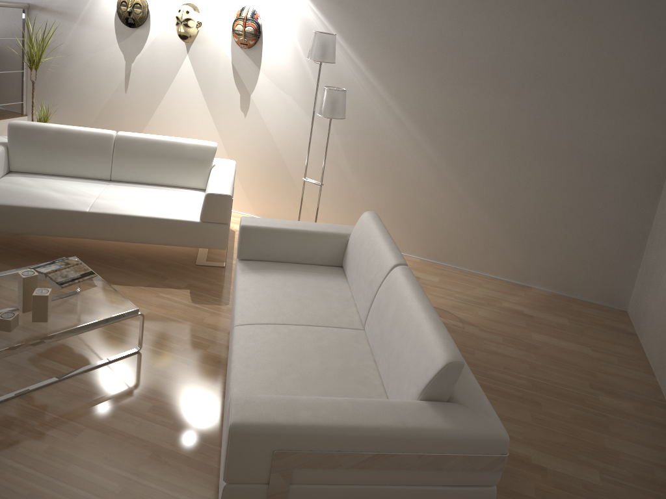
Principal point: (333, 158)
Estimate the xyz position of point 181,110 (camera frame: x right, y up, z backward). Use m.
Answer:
(-1.33, 0.42, -4.99)

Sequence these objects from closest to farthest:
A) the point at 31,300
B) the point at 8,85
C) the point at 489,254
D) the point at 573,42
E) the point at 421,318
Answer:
the point at 421,318
the point at 31,300
the point at 573,42
the point at 489,254
the point at 8,85

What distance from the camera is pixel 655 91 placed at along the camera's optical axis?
3882 millimetres

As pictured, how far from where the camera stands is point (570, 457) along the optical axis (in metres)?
2.59

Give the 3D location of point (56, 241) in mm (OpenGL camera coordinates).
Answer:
(-1921, -577, -3962)

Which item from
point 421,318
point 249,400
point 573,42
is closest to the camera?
point 249,400

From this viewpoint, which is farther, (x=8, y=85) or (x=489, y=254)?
(x=8, y=85)

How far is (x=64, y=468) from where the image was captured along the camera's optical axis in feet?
7.01

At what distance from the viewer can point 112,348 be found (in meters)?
2.88

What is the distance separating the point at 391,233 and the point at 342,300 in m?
1.80

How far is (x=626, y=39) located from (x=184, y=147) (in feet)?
10.5

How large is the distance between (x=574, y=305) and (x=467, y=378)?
8.10 feet

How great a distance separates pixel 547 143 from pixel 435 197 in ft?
3.03

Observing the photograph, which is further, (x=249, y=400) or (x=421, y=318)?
(x=421, y=318)

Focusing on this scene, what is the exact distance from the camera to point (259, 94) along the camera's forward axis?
4.75 meters

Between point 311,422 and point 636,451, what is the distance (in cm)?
188

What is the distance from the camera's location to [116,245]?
4.04 meters

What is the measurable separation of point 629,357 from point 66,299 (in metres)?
3.30

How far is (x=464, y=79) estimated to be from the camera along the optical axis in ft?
13.9

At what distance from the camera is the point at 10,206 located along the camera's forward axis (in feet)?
11.5

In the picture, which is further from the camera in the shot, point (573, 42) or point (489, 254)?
point (489, 254)

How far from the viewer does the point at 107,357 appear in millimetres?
2806

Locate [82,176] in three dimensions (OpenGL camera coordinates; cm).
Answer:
(-181, -13, -411)
